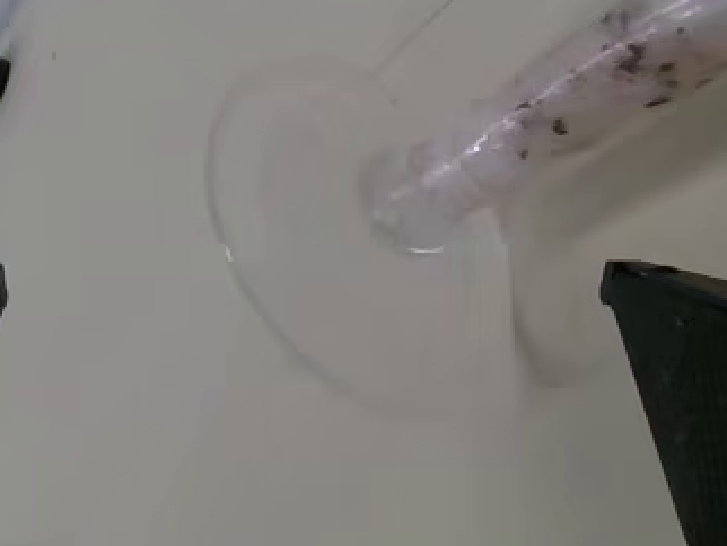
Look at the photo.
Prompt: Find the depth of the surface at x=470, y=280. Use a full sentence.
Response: The camera depth at the surface at x=470, y=280 is 19.9 cm.

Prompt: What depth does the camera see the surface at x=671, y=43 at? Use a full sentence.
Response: The range from the camera to the surface at x=671, y=43 is 15.4 cm.

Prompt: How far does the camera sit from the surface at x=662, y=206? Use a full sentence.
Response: Looking through the camera, the surface at x=662, y=206 is about 16.8 cm away.

